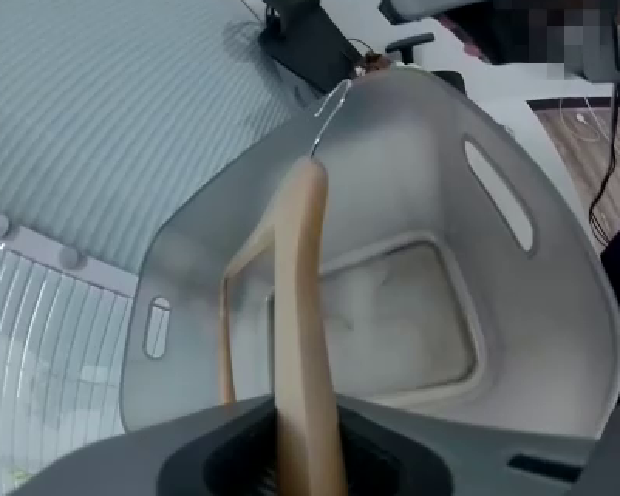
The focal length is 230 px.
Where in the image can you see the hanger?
[302, 356]

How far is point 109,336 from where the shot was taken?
0.267 meters

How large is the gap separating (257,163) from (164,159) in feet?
0.983

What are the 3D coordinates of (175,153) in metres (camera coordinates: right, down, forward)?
(-0.266, -0.197, 0.422)

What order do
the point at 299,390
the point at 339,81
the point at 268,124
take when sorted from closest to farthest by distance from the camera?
the point at 299,390 → the point at 268,124 → the point at 339,81

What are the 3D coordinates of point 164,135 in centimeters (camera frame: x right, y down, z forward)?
(-28.4, -23.4, 40.5)

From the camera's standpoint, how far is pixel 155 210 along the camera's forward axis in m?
0.371

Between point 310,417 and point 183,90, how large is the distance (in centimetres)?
64.0

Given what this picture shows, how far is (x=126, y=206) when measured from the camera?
326 millimetres

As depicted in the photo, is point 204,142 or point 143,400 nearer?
point 143,400

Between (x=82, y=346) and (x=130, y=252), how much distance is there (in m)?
0.165

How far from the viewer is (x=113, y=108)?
12.43 inches

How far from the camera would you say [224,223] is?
282 millimetres

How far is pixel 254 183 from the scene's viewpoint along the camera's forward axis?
240mm

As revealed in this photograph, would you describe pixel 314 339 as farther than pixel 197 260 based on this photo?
No

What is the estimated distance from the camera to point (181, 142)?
43.7 centimetres

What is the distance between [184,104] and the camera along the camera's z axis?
452 millimetres

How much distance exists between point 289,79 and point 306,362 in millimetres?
1123
